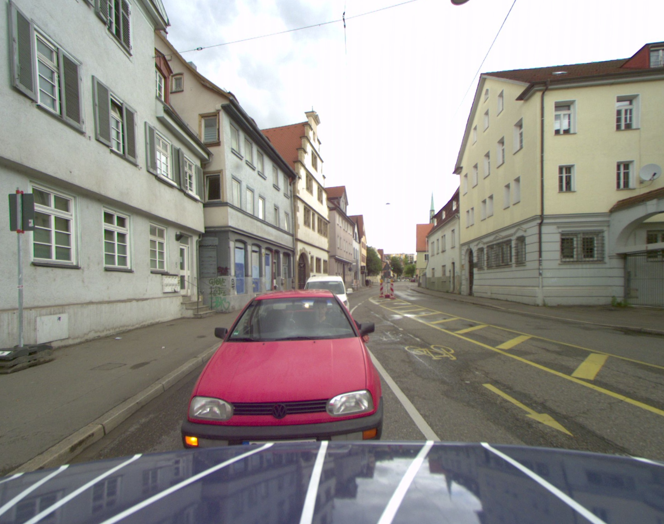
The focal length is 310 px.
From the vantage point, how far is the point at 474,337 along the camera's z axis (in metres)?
8.64

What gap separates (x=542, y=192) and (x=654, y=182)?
4.79 m

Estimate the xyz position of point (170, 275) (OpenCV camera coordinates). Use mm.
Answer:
(-5918, 506, 11253)

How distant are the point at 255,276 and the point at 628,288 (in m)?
18.5

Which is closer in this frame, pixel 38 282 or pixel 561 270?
pixel 38 282

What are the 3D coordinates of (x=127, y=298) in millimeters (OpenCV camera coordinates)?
(-5915, 1050, 8768)

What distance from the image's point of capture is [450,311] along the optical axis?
1573cm

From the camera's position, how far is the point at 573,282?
51.2 feet

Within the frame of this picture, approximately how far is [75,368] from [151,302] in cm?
453

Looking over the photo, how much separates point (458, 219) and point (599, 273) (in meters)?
14.0

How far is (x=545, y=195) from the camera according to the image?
15.8 m

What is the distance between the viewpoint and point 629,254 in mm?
14635

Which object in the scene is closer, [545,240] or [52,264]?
[52,264]

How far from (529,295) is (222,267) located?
15537 mm

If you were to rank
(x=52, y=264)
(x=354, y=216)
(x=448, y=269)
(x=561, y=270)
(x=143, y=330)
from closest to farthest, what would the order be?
1. (x=52, y=264)
2. (x=143, y=330)
3. (x=561, y=270)
4. (x=448, y=269)
5. (x=354, y=216)

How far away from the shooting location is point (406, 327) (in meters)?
10.5

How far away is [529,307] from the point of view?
16.1m

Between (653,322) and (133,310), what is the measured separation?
16.9 m

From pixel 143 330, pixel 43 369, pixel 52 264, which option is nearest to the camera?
pixel 43 369

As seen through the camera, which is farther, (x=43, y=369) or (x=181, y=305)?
(x=181, y=305)

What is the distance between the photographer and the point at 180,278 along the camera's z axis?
12295mm

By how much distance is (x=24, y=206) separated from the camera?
5.15 meters

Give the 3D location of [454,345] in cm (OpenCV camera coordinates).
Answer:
(301, 206, 760)
